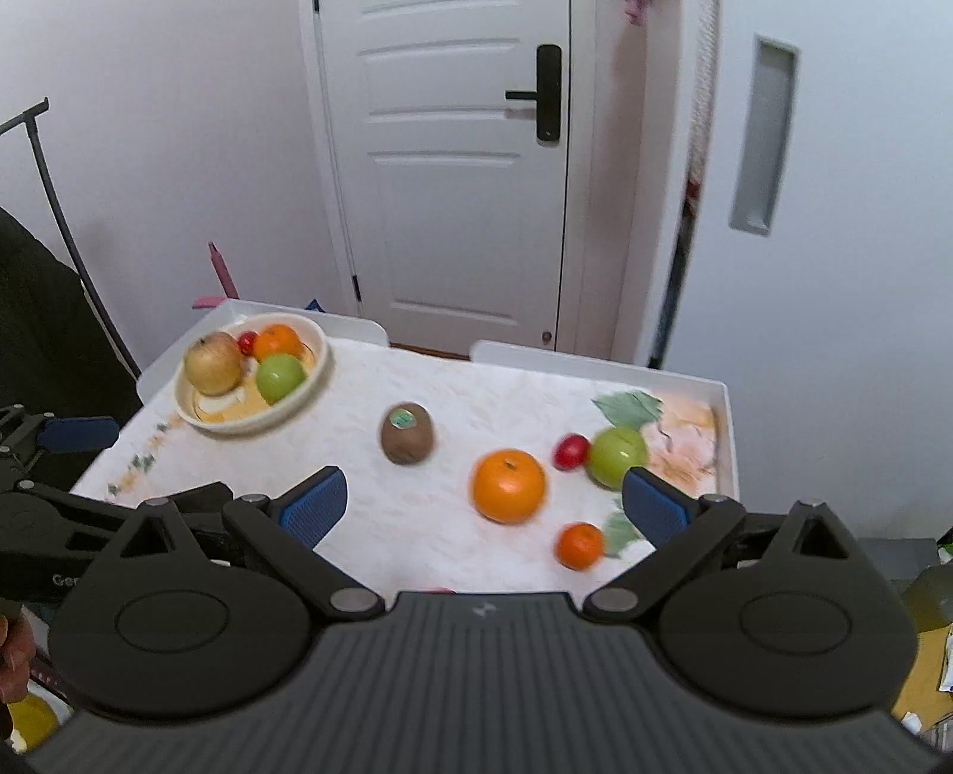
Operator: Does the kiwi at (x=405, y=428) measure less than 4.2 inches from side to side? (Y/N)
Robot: Y.
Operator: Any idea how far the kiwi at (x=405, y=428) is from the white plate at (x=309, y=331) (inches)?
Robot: I get 8.5 inches.
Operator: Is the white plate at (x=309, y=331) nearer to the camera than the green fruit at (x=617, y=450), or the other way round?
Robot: That's the green fruit.
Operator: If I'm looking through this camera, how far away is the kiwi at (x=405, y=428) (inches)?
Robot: Its depth is about 15.0 inches.
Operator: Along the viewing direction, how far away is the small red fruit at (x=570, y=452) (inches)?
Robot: About 14.7 inches from the camera.
